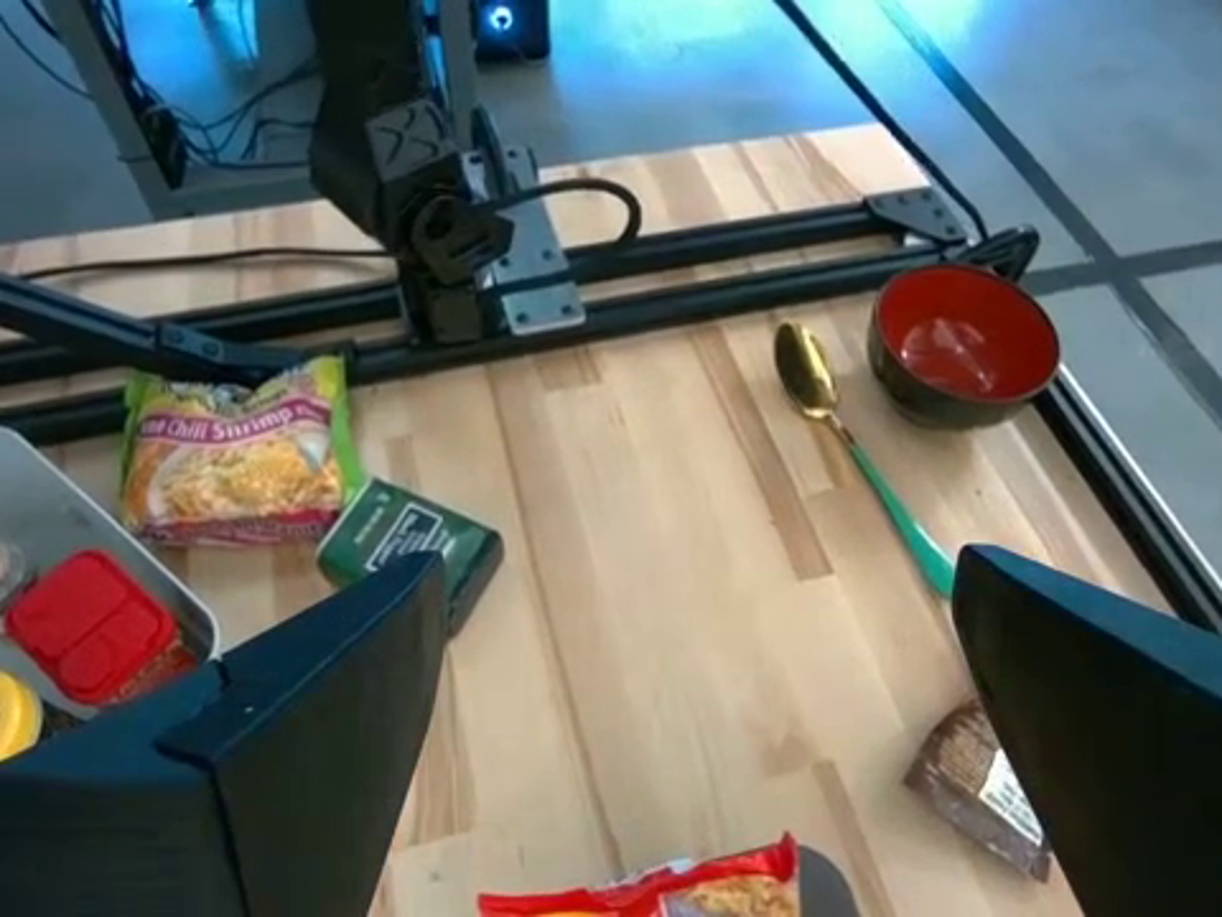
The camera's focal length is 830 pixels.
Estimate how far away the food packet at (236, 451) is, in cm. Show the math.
Actual size ~ 9.1 cm
Edges: (230, 386), (245, 544)
Apparent size = sqrt((245 - 230)**2 + (544 - 386)**2) = 159 px
Depth = focal length * actual size / apparent size = 830 * 9.1 / 159 = 47.5 cm
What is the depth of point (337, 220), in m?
0.614
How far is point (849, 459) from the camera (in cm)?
52.5
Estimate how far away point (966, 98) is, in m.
2.278
